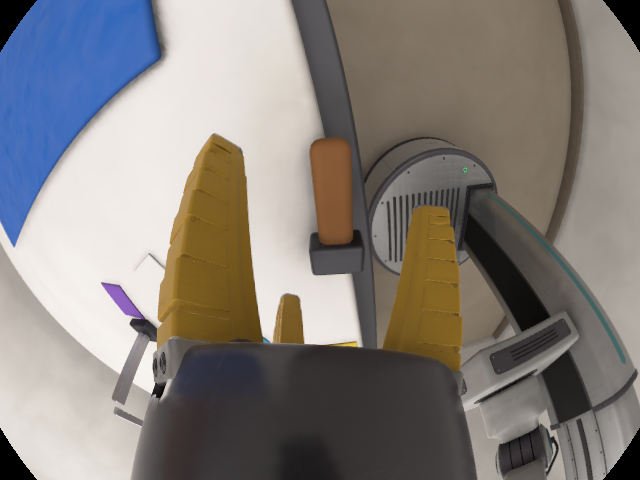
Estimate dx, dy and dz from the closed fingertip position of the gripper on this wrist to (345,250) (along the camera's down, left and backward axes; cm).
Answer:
(1.4, -2.3, -3.7)

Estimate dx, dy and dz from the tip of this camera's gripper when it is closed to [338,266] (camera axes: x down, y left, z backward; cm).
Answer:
(2.7, -1.8, -4.6)

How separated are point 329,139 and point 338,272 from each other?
0.348 ft

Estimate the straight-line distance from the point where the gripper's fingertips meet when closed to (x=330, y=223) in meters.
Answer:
0.032

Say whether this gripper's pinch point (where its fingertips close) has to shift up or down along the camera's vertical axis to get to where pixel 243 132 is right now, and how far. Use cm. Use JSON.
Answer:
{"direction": "up", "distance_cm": 7.3}

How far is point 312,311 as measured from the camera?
0.868 ft

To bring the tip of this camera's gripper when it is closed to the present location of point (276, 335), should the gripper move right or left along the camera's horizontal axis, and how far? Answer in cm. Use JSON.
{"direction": "left", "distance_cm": 2.3}

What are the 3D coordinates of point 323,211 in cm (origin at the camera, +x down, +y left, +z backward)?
(-2.0, -0.3, -16.0)

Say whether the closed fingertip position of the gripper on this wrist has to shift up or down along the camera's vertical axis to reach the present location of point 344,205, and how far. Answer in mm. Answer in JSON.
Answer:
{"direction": "up", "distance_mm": 19}

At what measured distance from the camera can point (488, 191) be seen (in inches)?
23.90

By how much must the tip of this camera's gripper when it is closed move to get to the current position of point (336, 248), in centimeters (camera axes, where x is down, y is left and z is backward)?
(1.2, -1.6, -3.8)

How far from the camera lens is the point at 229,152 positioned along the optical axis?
0.091 m

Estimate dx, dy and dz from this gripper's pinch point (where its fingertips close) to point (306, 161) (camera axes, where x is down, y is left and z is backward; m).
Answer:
(-0.053, 0.007, -0.023)

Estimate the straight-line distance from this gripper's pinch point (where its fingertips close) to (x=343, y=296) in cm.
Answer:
13.5

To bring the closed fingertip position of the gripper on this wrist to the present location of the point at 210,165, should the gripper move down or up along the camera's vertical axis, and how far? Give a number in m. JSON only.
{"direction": "up", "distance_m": 0.022}

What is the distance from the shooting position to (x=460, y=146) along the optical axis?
2.584 ft

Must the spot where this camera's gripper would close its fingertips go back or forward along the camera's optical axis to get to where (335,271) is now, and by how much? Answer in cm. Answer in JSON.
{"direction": "forward", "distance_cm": 5.0}

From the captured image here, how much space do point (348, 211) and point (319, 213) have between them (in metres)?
0.021

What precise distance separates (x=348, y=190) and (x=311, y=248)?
5.4 cm

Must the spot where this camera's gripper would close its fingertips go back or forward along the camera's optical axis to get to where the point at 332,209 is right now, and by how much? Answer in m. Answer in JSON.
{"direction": "forward", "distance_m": 0.022}
